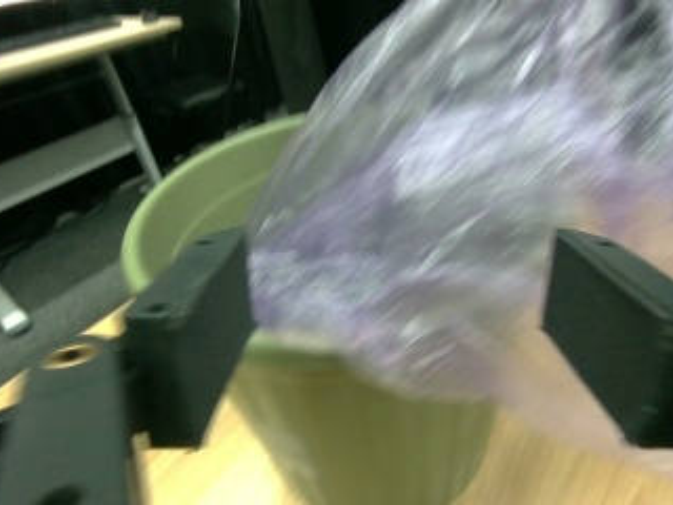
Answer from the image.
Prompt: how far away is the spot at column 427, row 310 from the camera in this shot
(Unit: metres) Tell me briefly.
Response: Close to 0.15 m.

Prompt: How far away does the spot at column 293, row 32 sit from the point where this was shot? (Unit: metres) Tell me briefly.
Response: 1.41 m.

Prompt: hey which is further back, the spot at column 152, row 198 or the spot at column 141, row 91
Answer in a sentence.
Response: That's the spot at column 141, row 91.

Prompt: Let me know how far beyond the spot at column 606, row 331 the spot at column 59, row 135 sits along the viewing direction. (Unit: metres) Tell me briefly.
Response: Close to 1.82 m.

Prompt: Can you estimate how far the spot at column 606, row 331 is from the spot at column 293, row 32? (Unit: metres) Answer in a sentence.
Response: I'd say 1.51 m.

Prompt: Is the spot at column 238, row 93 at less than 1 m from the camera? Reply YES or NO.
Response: NO.

